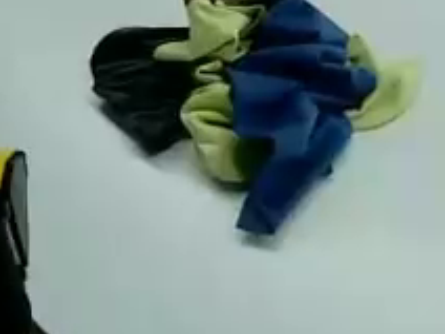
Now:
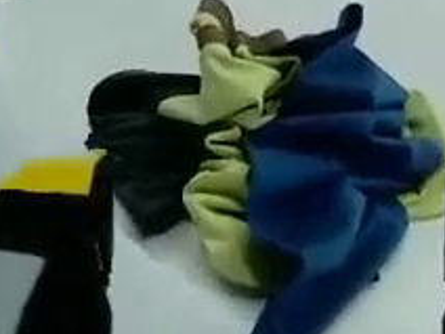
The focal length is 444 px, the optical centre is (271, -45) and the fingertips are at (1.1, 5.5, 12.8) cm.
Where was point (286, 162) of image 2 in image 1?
[257, 82]
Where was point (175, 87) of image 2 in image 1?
[166, 37]
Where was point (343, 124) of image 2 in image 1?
[299, 53]
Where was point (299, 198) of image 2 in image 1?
[269, 108]
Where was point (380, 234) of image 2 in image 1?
[330, 137]
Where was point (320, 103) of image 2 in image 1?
[281, 39]
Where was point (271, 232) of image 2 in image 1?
[251, 134]
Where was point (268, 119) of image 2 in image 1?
[242, 53]
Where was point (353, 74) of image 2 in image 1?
[305, 18]
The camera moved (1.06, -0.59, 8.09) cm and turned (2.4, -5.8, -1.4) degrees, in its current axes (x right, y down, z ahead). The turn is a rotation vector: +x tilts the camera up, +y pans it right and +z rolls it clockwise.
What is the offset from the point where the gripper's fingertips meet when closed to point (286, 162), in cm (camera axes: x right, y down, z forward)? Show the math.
Match in image 1: (257, 82)
Lens distortion: too large to triangulate
Depth by eye ≈ 19.8 cm
Right of the camera ≈ 0.7 cm
Down from the camera ≈ 10.0 cm
From the fingertips = (right, down, depth) - fingertips = (0.7, 10.0, 19.8) - (1.1, 5.5, 12.8) = (-0.4, 4.5, 7.0) cm
If I closed now, would that point be between the fingertips? no
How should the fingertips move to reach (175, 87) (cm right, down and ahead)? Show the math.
Match in image 1: (166, 37)
Lens distortion: small
With the camera's turn undone = (166, 37) rotated by (-2.4, 5.8, 1.4) degrees = (210, 53)
Parallax in x = 210 - 175 = 35 px
Pixels from centre = 210 - 271 = -61 px
Depth = (focal length · move right - pixels from centre · move ahead) / parallax = (444 · 1.06 - (-61) · 8.09) / 35 = (470.64 - (-493.49)) / 35 = 964.13 / 35 = 27.5 cm
Right of the camera ≈ -6.2 cm
Down from the camera ≈ 8.6 cm
From the fingertips = (right, down, depth) - fingertips = (-6.2, 8.6, 27.5) - (1.1, 5.5, 12.8) = (-7.3, 3.1, 14.7) cm
If I closed now, would that point be between the fingertips? no
